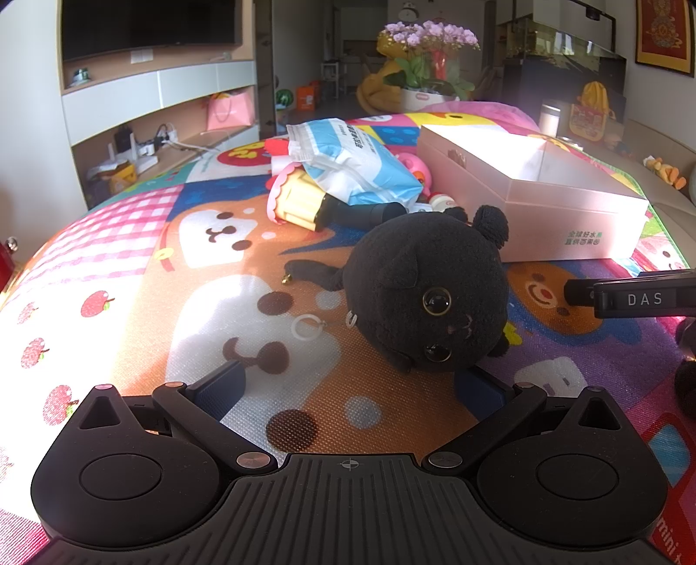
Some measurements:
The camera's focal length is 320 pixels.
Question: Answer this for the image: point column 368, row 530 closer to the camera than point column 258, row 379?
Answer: yes

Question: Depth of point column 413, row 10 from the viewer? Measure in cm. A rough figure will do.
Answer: 400

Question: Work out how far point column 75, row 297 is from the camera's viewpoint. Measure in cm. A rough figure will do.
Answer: 19

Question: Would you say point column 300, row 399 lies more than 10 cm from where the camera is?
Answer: yes

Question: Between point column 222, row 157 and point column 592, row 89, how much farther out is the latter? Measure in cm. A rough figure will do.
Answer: 107

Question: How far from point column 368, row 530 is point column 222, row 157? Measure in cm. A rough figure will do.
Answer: 49

